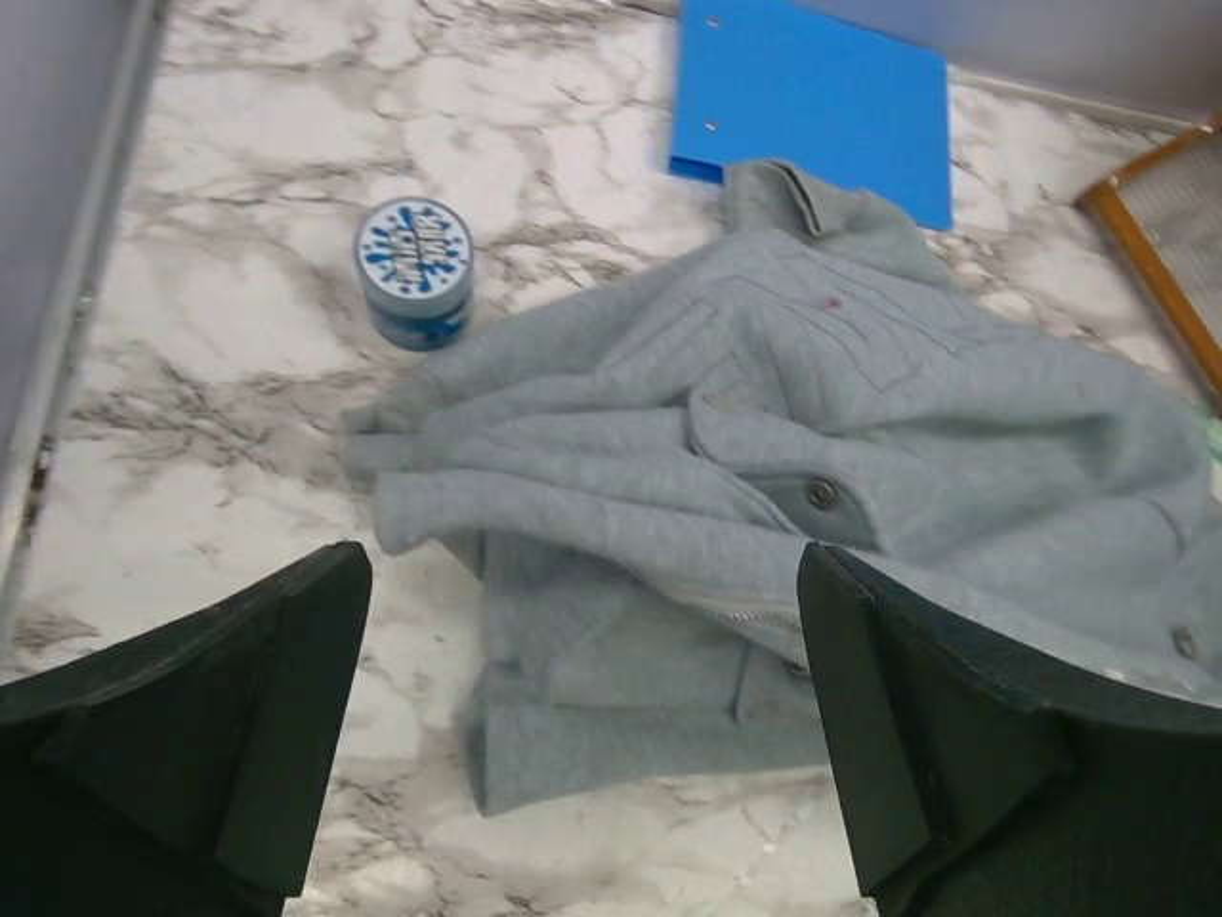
Q1. Width across the round blue-and-white tin, please.
A1. 60 mm

Q2. wondering how long the round blue-and-white tin is
A2. 88 mm

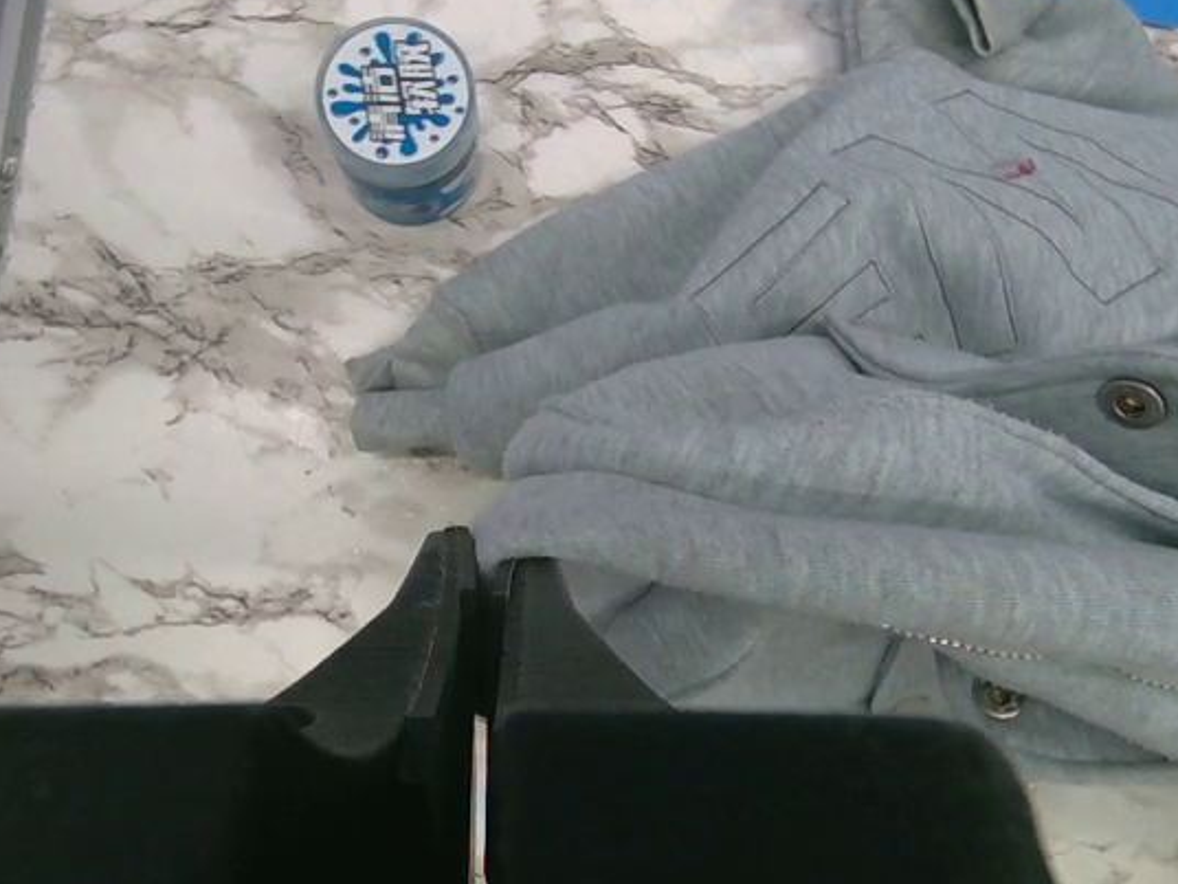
Q3. Width across the small round blue tin, please.
A3. 60 mm

Q4. wondering how long the small round blue tin is
A4. 86 mm

